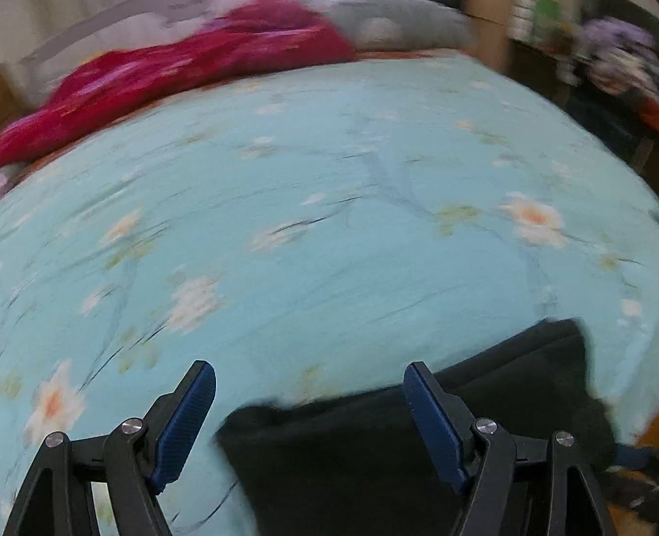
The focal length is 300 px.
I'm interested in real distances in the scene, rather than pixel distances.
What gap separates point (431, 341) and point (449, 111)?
517 millimetres

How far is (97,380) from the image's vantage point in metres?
0.216

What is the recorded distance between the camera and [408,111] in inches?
20.67

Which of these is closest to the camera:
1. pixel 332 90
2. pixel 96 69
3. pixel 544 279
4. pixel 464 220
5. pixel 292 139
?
pixel 544 279

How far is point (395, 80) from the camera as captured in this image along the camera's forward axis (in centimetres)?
65.6

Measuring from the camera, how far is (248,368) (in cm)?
23.1

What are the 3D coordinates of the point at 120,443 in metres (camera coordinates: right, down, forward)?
(-0.057, 0.048, 0.057)

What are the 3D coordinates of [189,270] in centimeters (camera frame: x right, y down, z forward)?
(-15.2, 0.1, 30.2)

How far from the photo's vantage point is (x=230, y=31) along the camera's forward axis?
0.796m

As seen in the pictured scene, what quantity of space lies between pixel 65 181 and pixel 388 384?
76.4cm

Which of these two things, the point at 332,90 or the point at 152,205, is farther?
the point at 332,90

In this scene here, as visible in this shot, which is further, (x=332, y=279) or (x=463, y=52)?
(x=463, y=52)

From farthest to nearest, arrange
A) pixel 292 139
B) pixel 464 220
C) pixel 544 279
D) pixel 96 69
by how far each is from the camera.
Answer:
1. pixel 96 69
2. pixel 292 139
3. pixel 464 220
4. pixel 544 279

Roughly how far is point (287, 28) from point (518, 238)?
1003mm

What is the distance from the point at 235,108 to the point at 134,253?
0.420 meters

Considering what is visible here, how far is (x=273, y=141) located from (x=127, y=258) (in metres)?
0.293

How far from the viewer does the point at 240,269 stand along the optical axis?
29.9 cm

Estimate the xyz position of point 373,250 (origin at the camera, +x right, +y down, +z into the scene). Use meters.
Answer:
(0.045, -0.018, 0.305)

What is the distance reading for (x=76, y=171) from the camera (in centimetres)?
49.5

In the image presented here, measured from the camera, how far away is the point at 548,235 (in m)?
0.307

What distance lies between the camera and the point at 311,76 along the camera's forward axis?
2.257 ft

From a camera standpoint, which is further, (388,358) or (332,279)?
(332,279)

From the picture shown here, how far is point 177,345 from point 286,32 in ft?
3.089
